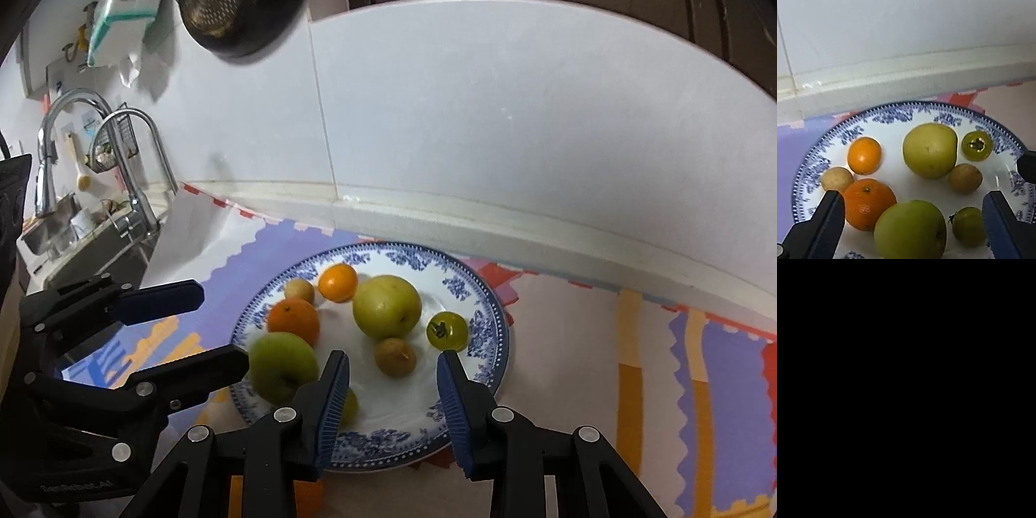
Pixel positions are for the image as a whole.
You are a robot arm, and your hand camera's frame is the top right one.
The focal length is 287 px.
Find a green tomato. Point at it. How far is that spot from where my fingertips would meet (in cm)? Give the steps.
Where the fingertips would meet: at (912, 197), depth: about 13.1 cm
Green tomato: at (977, 146), depth: about 25.7 cm
Forward = object depth - fingertip depth = 25.7 - 13.1 = 12.6 cm
Right of the fingertips: about 5.9 cm
Down from the fingertips: about -1.3 cm
Total distance = sqrt(forward^2 + right^2 + down^2) = sqrt(12.6^2 + 5.9^2 + (-1.3)^2) = 14.0 cm
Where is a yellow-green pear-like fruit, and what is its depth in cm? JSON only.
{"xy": [930, 150], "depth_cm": 23.3}
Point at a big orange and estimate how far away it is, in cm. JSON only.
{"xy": [868, 202], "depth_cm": 20.0}
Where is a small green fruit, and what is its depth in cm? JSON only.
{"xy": [968, 226], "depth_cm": 18.8}
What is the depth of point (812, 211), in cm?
21.8
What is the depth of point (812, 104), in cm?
30.7
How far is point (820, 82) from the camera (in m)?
0.310
